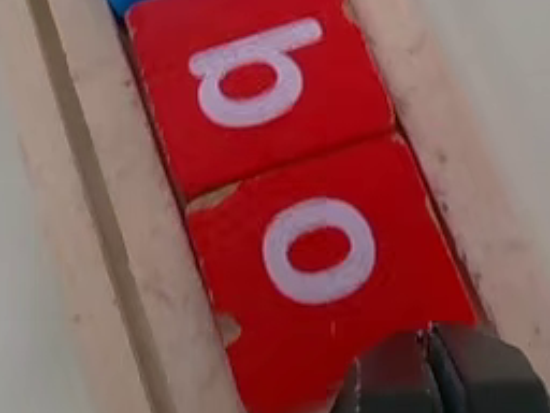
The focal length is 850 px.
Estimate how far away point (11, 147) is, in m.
0.132
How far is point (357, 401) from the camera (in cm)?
7.4
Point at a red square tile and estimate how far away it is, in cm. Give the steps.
Position in the image: (254, 61)
Endpoints: (149, 106), (359, 35)
Size in the image = √((359 - 149)² + (106 - 35)²) = 222 px
Physical size ≈ 2.9 cm
Distance from the camera = focal length × physical size / size in the image = 850 × 2.9 / 222 = 11.1 cm
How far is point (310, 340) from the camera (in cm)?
10.4
